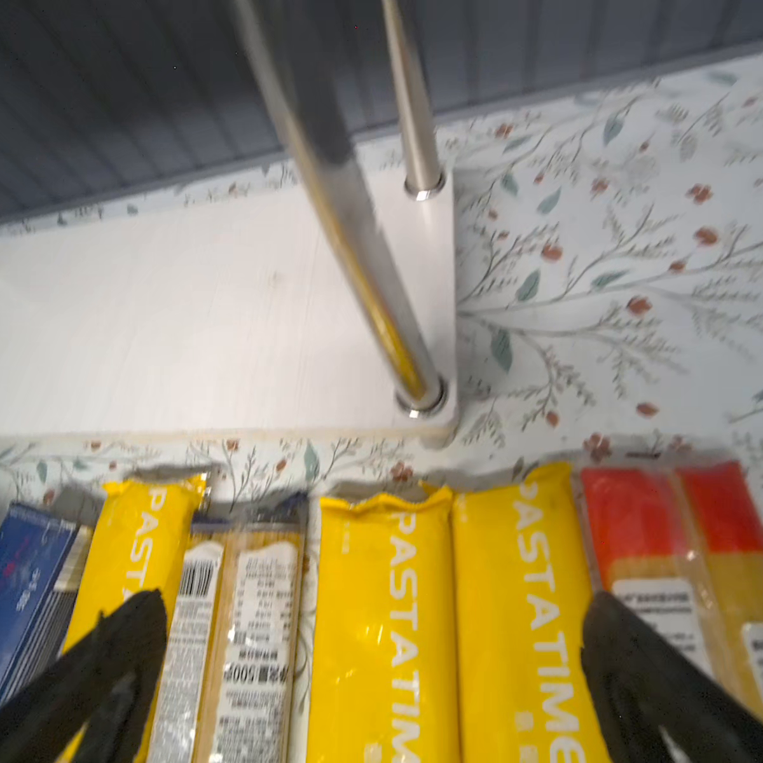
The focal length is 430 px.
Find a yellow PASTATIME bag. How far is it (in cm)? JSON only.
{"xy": [385, 703], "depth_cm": 22.7}
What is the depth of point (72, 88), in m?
0.463
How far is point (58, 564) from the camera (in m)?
0.296
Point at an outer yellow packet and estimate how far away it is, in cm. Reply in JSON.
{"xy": [139, 542], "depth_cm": 29.2}
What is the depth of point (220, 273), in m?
0.331
